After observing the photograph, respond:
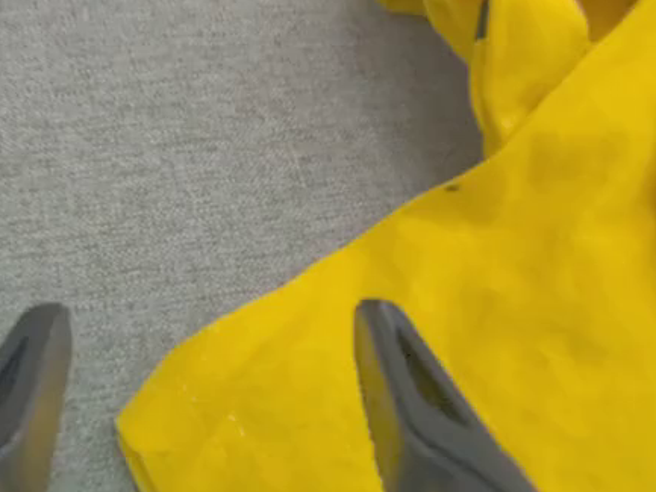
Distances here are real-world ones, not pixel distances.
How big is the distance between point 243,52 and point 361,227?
0.048 m

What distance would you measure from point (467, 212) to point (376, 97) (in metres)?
0.040

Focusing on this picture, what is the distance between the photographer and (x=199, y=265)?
0.138 meters

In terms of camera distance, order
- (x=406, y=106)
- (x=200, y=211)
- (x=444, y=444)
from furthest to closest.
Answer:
(x=406, y=106)
(x=200, y=211)
(x=444, y=444)

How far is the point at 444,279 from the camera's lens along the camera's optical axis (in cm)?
14.0

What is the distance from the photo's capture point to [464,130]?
17.2 cm

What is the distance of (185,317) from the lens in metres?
0.133

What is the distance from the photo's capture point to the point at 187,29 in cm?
16.4

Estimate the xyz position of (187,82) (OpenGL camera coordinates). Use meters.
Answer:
(-0.030, 0.035, -0.157)

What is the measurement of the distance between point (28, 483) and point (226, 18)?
0.119 meters

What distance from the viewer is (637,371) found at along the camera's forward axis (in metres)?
0.140

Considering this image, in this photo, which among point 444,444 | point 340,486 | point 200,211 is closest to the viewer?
point 444,444

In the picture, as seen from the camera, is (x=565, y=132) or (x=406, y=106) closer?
(x=565, y=132)

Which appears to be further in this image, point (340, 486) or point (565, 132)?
point (565, 132)

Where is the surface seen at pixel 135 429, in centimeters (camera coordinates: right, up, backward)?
(-3.2, -3.0, -11.8)

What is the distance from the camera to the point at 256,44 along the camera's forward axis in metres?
0.167

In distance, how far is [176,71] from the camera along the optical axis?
0.158 m

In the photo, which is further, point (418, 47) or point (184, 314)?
point (418, 47)

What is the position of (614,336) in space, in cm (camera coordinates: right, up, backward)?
(4.9, -1.6, -14.1)

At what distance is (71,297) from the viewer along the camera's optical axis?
128 mm

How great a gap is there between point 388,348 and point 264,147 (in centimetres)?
7.0

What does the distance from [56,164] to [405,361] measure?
8.2cm

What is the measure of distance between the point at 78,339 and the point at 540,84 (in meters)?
0.097
